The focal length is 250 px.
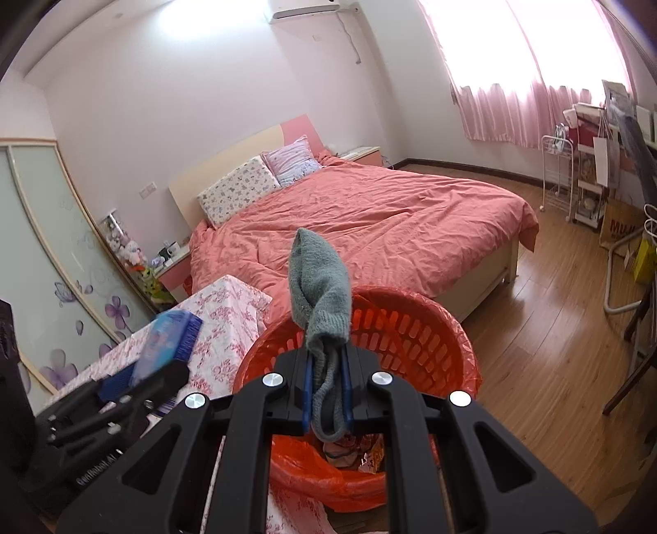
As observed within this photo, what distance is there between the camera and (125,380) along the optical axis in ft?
0.409

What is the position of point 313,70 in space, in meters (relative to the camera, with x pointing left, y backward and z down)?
(0.139, -2.021, -2.043)

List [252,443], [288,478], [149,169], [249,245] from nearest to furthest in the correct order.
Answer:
[252,443] < [288,478] < [249,245] < [149,169]

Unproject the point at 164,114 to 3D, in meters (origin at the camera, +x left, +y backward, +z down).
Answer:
(1.469, -1.620, -1.392)

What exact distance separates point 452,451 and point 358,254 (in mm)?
815

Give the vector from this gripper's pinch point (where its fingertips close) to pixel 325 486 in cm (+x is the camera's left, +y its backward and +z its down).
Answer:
(0.3, -2.0, 14.0)

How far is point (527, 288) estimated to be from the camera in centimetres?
95.2

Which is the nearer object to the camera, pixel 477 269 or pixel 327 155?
pixel 477 269

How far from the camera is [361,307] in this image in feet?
1.198

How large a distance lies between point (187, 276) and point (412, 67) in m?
2.961

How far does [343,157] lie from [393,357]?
2185 mm

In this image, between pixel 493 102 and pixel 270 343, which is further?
pixel 493 102

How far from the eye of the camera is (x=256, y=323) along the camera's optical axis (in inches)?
19.66

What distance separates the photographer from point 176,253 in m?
1.966

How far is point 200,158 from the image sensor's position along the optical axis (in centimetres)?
194.0

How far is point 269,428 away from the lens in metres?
0.067

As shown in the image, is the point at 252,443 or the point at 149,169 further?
the point at 149,169

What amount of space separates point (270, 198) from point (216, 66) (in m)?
1.487

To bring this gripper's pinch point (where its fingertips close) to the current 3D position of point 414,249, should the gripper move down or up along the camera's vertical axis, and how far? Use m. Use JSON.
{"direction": "up", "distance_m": 0.097}

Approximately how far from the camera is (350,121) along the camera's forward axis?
7.945ft

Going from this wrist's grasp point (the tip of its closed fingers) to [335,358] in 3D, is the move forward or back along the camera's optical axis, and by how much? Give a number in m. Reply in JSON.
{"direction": "back", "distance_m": 0.030}

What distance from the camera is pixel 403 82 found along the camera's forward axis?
7.008 feet

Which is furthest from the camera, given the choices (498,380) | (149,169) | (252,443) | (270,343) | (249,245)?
(149,169)

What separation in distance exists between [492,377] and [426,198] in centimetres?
79.5

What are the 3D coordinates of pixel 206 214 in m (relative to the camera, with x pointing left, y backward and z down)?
(1.000, -1.903, -0.447)

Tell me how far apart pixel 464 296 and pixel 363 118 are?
94.20 inches

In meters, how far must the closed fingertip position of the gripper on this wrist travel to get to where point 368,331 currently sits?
0.272
